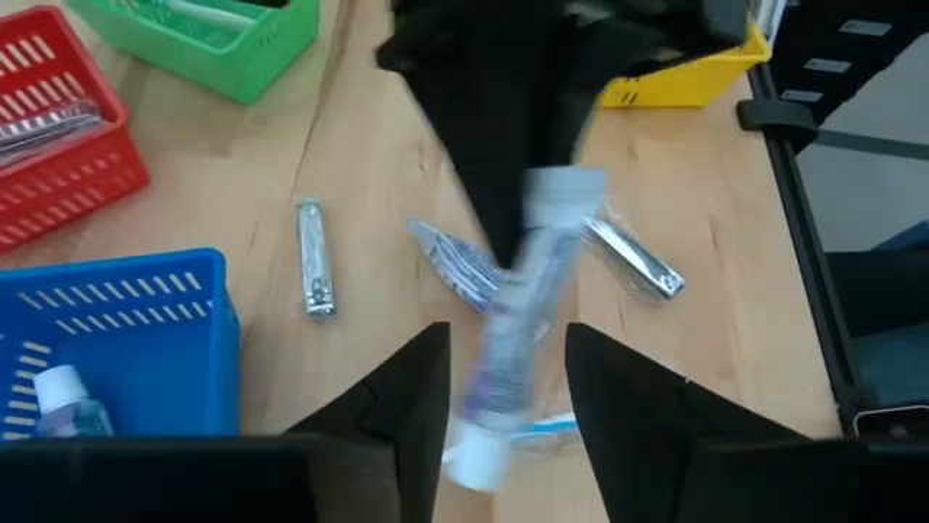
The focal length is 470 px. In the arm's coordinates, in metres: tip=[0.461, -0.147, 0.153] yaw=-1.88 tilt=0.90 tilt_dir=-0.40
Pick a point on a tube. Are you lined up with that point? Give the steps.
Tube: at (517, 327)
Going straight down, the gripper lands at: (492, 388)
Error right in the picture ≈ 0.006 m
Error up in the picture ≈ 0.014 m
Picture right, in the arm's axes = (cos(yaw), sin(yaw)) = (cos(-1.88), sin(-1.88)) = (-0.304, -0.953)
Picture up, in the arm's axes = (-sin(yaw), cos(yaw)) = (0.953, -0.304)
Move = error right × picture right + error up × picture up = 0.006 × (-0.304, -0.953) + 0.014 × (0.953, -0.304) = (0.012, -0.010) m
New position = tip + move = (0.461, -0.147) + (0.012, -0.010) = (0.473, -0.157) m
Distance to move = √(0.012² + (-0.010)²) = 0.016 m
Lined up (within 0.02 m)? 0.016 < 0.02, so yes
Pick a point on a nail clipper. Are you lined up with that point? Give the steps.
Nail clipper: at (314, 276)
Going straight down, the gripper lands at: (492, 388)
Error right in the picture ≈ -0.083 m
Error up in the picture ≈ 0.090 m
Picture right, in the arm's axes = (cos(yaw), sin(yaw)) = (cos(-1.88), sin(-1.88)) = (-0.304, -0.953)
Picture up, in the arm's axes = (-sin(yaw), cos(yaw)) = (0.953, -0.304)
Move = error right × picture right + error up × picture up = -0.083 × (-0.304, -0.953) + 0.090 × (0.953, -0.304) = (0.111, 0.052) m
New position = tip + move = (0.461, -0.147) + (0.111, 0.052) = (0.572, -0.095) m
Distance to move = √(0.111² + 0.052²) = 0.123 m
Lined up (within 0.02 m)? 0.123 ≥ 0.02, so no
